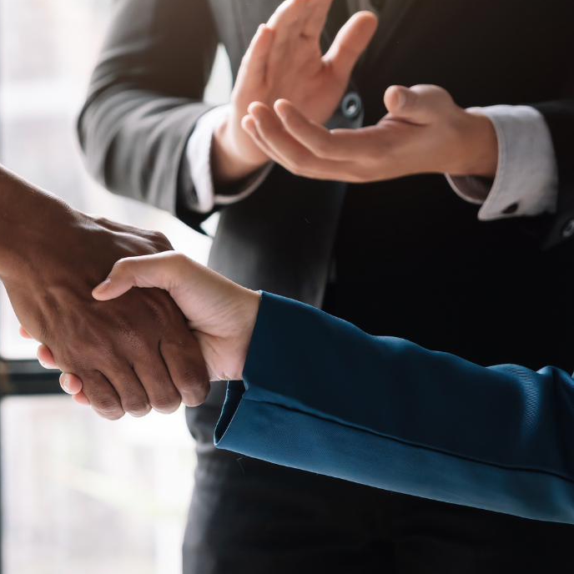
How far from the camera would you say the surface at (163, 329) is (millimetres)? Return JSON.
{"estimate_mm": 1115}

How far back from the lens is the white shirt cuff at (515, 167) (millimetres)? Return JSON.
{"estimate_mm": 1255}

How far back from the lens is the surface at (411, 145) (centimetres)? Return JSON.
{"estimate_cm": 122.7}

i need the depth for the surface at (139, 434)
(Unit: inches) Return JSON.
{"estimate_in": 87.6}

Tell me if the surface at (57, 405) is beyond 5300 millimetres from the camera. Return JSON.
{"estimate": false}

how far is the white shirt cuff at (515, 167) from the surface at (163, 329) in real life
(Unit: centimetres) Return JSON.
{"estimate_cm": 35.2}

